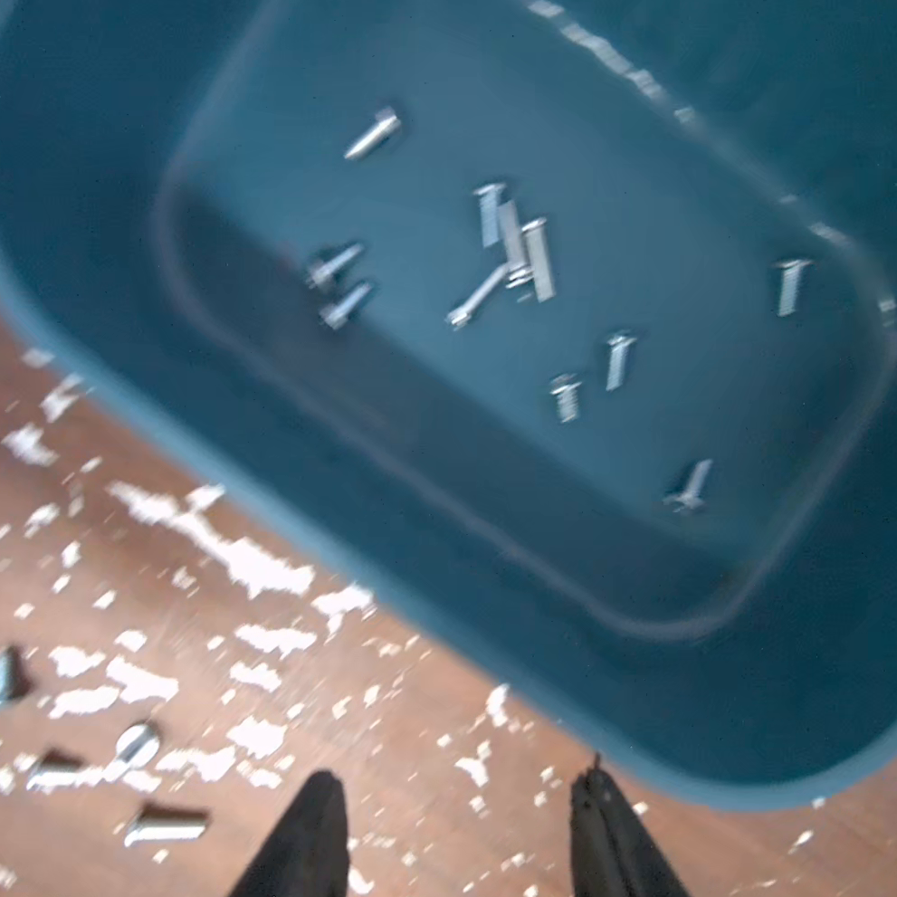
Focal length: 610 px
The estimated depth of the small grey screw at pixel x=336, y=311 from the camera is 19cm.
In the plane normal to the approach direction, the tool must move to align with the small silver screw at pixel x=566, y=386 by 3cm to the right and 2cm up.
Along the gripper's own axes, the dark teal storage box at pixel x=740, y=104 is offset from the fingertips by 8cm to the right, 10cm up and 14cm forward.
To aim the arm at the small grey screw at pixel x=336, y=311, jog it 4cm to the left and 4cm up.
Along where the gripper points, the separation between its tips and the small silver screw at pixel x=566, y=386 is 12cm.
